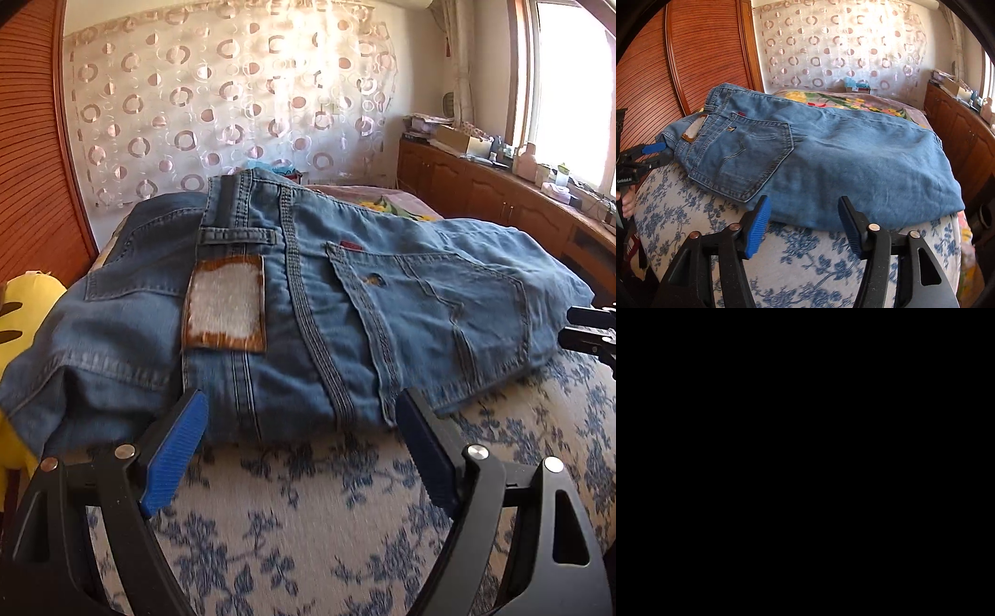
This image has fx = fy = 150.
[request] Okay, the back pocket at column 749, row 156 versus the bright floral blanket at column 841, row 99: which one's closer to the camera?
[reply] the back pocket
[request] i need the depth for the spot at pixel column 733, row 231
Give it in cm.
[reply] 7.1 centimetres
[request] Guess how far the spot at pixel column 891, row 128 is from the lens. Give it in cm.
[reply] 26.1 centimetres
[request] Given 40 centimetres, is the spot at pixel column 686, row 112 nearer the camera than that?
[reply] no
